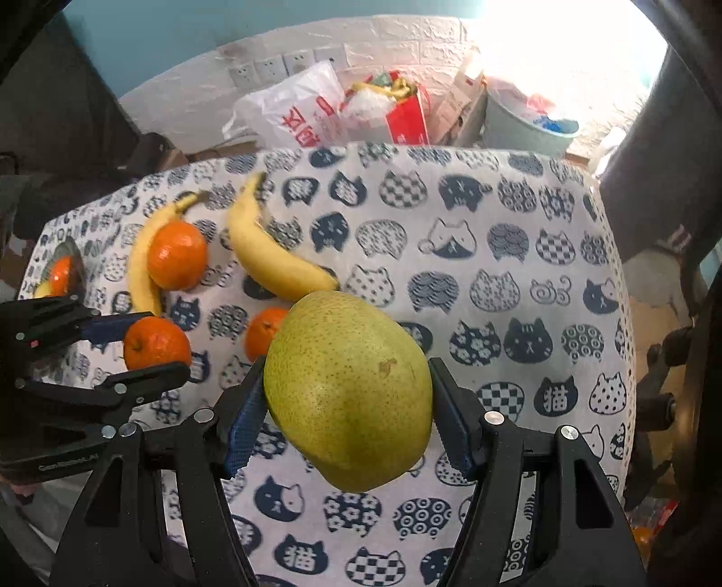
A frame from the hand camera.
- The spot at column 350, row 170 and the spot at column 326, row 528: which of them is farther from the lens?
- The spot at column 350, row 170.
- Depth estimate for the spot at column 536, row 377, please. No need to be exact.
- 167 mm.
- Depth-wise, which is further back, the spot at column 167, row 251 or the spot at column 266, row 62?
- The spot at column 266, row 62.
